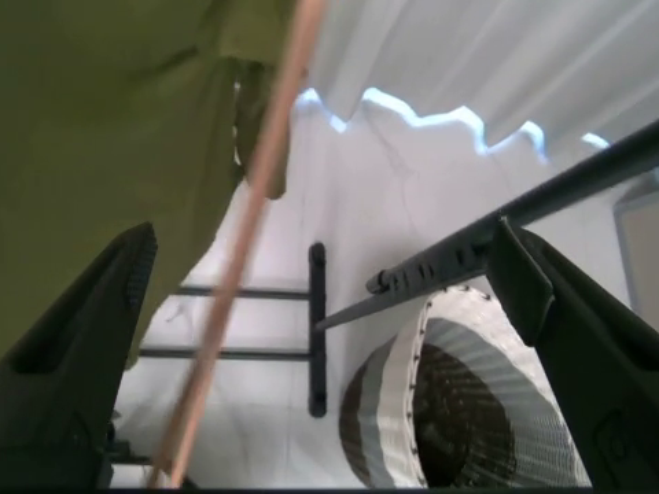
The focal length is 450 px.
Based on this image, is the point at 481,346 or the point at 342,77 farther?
the point at 342,77

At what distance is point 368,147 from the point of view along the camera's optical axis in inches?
47.67

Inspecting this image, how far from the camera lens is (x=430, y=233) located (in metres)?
1.20

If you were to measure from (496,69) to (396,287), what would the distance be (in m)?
0.76

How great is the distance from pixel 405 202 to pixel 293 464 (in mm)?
704

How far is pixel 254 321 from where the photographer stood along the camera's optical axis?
1.05 m

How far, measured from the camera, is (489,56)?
1036mm

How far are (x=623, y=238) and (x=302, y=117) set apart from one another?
3.360 feet

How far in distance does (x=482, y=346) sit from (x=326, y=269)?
1.317ft

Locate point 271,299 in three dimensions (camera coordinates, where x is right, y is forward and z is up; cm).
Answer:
(-14.6, 107.1, -12.7)

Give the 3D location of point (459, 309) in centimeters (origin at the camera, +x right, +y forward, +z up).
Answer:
(22.0, 78.4, -10.6)

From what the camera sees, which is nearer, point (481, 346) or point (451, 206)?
point (481, 346)

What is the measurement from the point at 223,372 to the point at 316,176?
546mm

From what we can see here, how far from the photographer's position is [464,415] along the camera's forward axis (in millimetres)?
1027

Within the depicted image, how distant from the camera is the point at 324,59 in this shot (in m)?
1.06

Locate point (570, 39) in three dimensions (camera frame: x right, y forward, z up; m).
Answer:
(0.504, 0.969, 0.439)

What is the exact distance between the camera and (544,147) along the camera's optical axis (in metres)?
1.39

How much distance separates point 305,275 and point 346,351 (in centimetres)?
21.2

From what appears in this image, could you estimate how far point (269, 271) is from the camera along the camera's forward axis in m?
1.08

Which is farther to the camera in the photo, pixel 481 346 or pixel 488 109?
pixel 488 109

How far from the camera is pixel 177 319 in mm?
1015
